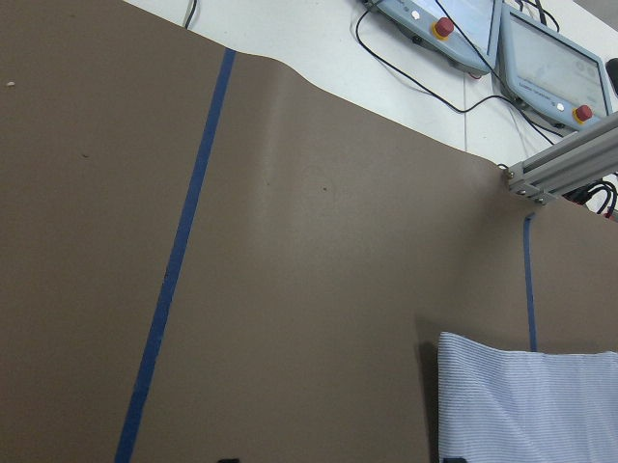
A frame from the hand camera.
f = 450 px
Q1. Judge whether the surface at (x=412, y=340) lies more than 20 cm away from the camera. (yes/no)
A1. Yes.

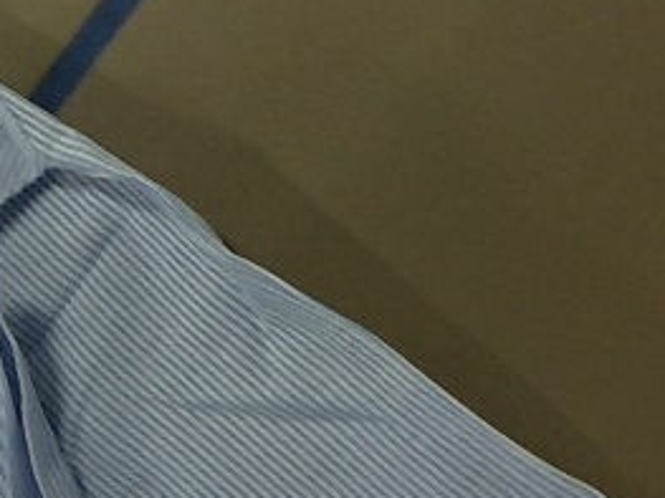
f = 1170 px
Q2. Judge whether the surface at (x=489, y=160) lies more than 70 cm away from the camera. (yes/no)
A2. No.

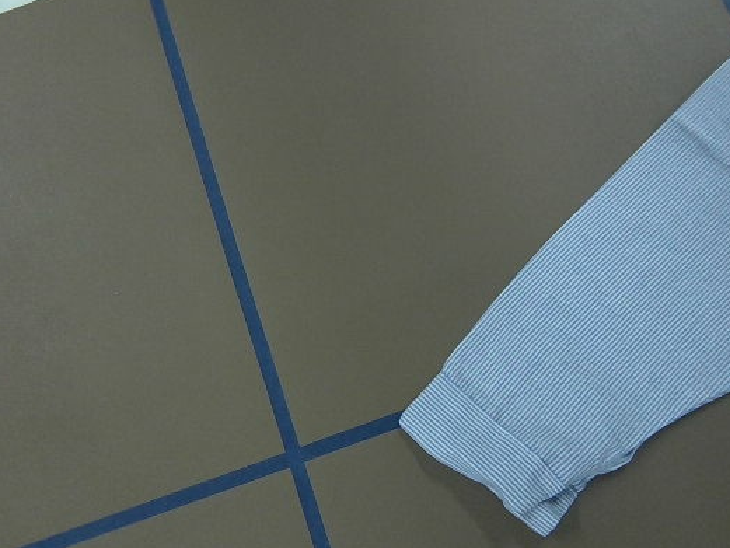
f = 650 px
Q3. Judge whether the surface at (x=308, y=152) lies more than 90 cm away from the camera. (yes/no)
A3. No.

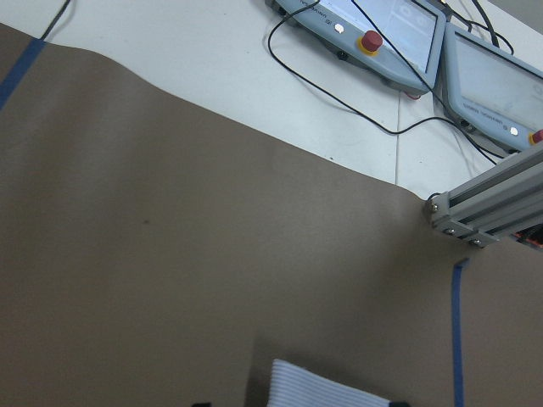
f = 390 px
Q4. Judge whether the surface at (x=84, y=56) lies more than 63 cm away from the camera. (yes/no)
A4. No.

